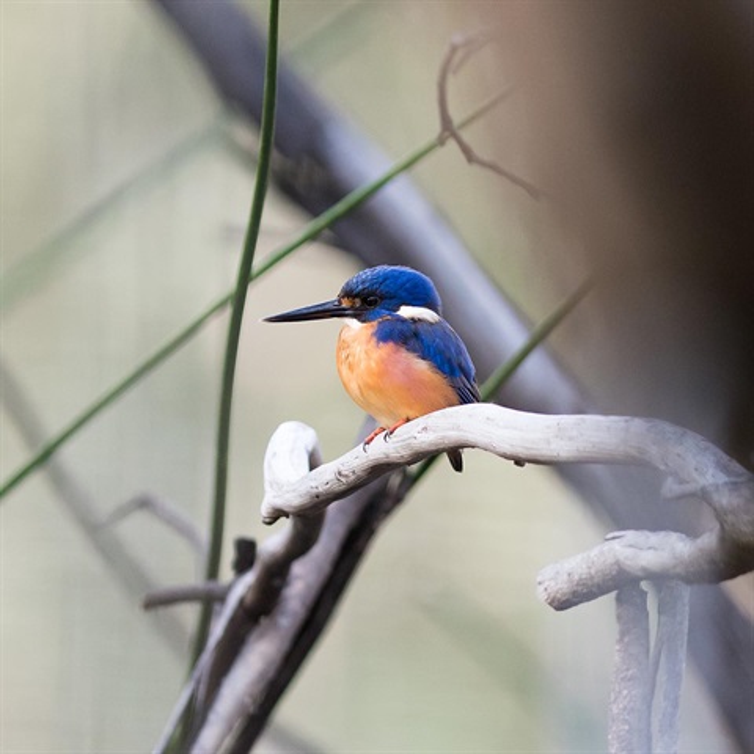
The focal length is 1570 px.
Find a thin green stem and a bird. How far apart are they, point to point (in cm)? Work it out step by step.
Thin green stem: pixel (516, 362), depth ≈ 90.0 cm
Bird: pixel (396, 347), depth ≈ 81.0 cm
Gap in the image plane ≈ 7.0 cm
Depth gap = 90.0 - 81.0 = 9.0 cm
Straight-line distance = sqrt(gap in the image plane^2 + depth gap^2) = sqrt(7.0^2 + 9.0^2) = 11.4 cm
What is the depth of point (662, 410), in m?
0.643
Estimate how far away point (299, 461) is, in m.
0.880
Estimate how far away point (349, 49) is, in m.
1.155
